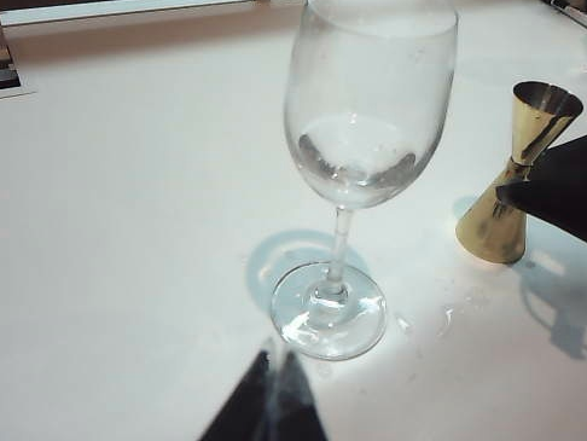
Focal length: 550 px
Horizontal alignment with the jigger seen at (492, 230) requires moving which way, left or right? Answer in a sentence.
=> To bring the tool in line with the jigger, nudge it right.
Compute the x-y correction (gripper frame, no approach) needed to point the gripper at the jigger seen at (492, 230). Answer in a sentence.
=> To center the jigger seen at (492, 230) on the tool axis, the gripper moves 12.3 centimetres to the right and 16.0 centimetres down.
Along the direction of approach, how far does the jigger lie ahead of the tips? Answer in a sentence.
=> Along the tool axis, the jigger sits beyond the tool tip by 25.3 centimetres.
